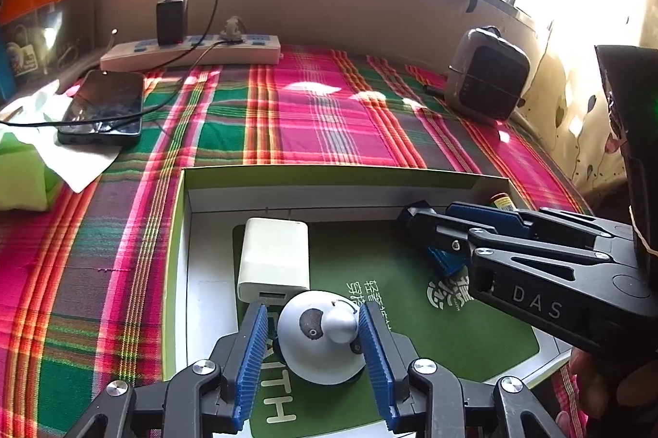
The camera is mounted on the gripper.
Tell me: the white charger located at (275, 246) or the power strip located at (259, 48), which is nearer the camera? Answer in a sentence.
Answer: Of the white charger located at (275, 246) and the power strip located at (259, 48), nearest the camera position is the white charger.
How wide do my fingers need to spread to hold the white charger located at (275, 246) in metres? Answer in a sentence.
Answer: Width-wise, the white charger located at (275, 246) comes in at 0.032 m.
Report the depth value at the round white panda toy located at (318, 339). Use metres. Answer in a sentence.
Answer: The distance between the lens and the round white panda toy located at (318, 339) is 0.113 m.
